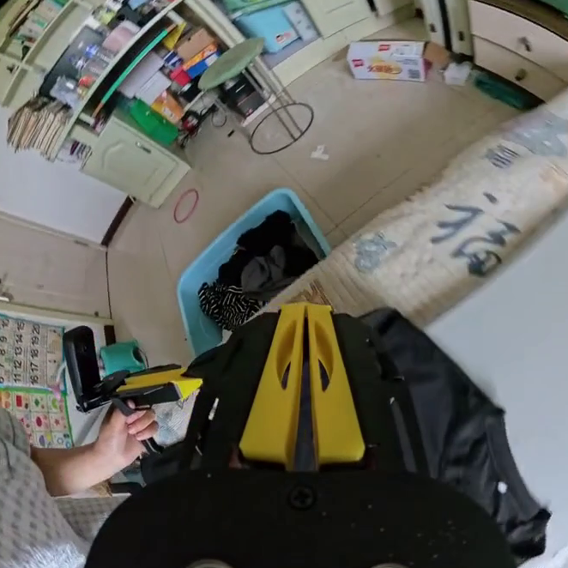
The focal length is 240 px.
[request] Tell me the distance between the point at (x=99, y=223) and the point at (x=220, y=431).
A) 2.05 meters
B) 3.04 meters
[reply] B) 3.04 meters
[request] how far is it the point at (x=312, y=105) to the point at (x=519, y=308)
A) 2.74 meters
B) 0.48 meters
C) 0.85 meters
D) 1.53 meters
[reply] D) 1.53 meters
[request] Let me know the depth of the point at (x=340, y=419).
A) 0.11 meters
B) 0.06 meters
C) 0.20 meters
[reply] B) 0.06 meters
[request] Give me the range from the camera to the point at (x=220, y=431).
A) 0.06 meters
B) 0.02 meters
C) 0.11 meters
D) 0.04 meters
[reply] A) 0.06 meters
